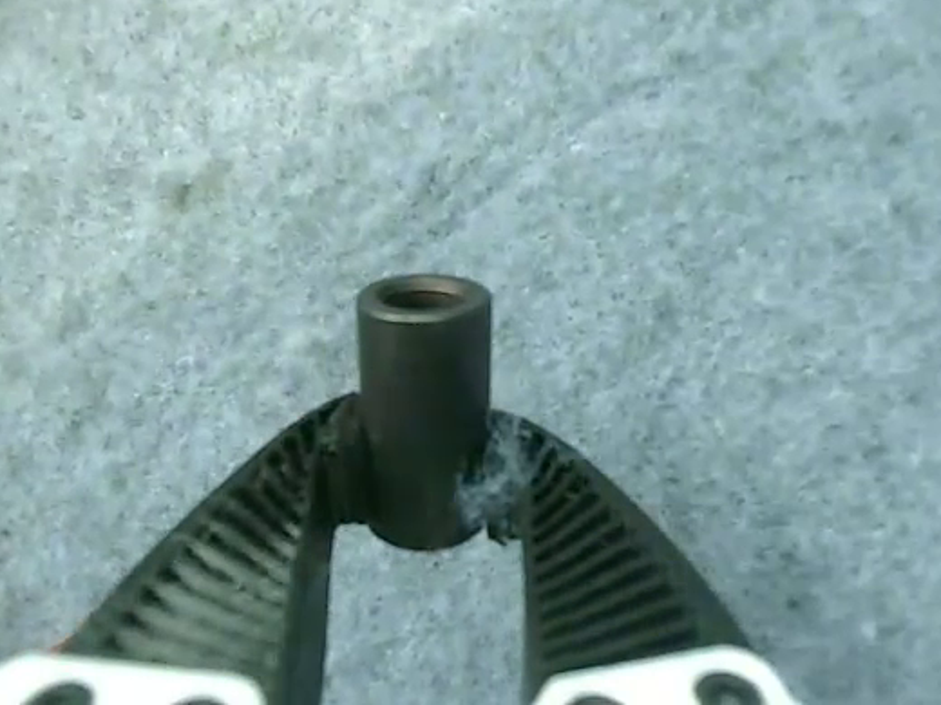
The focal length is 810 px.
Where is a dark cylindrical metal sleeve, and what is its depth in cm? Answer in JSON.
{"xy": [426, 324], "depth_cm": 10.3}
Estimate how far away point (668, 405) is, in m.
0.15
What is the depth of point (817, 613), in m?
0.14
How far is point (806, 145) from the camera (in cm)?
15.0
